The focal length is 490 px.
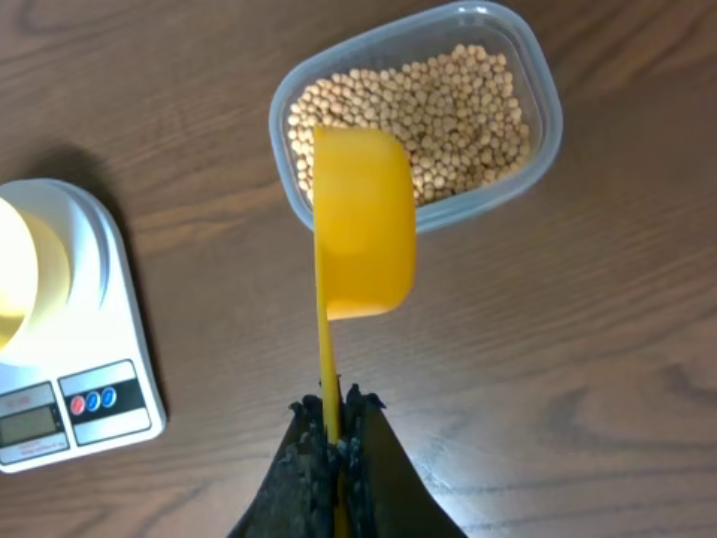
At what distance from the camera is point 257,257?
0.361 m

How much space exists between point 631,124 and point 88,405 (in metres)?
0.433

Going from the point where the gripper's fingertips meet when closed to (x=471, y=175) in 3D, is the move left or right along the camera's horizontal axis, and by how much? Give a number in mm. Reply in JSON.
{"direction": "right", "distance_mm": 74}

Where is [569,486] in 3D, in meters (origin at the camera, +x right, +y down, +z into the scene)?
(0.135, 0.139, 0.320)

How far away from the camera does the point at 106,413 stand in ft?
1.155

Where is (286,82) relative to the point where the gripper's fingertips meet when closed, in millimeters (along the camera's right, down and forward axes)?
(-37, -147, 195)

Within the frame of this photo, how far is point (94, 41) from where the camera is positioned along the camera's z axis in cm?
39.7

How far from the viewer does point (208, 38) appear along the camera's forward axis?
0.381m

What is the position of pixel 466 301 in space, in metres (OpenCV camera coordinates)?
(0.073, 0.022, 0.337)

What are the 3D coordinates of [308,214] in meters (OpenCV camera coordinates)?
(-0.030, -0.032, 0.282)

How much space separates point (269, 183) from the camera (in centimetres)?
36.4

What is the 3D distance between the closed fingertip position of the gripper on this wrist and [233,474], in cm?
29.6

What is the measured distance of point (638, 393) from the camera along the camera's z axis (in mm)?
318

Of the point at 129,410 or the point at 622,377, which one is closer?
the point at 622,377

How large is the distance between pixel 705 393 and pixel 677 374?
0.019 meters

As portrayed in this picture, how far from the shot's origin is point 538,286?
0.331 meters

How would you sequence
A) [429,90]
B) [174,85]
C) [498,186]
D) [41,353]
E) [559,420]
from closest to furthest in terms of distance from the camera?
[498,186]
[429,90]
[559,420]
[41,353]
[174,85]

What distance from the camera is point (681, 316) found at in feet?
1.041

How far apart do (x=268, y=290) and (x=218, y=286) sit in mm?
40

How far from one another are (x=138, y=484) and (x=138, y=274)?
164mm

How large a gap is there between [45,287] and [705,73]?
450 mm

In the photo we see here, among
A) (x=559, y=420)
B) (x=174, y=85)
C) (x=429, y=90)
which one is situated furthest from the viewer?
(x=174, y=85)

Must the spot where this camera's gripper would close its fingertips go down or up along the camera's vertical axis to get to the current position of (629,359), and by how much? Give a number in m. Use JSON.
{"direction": "down", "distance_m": 0.023}

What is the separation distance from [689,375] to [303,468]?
325mm

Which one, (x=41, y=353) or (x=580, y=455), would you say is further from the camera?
(x=41, y=353)

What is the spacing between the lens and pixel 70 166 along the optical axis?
391 millimetres

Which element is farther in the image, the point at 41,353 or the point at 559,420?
the point at 41,353
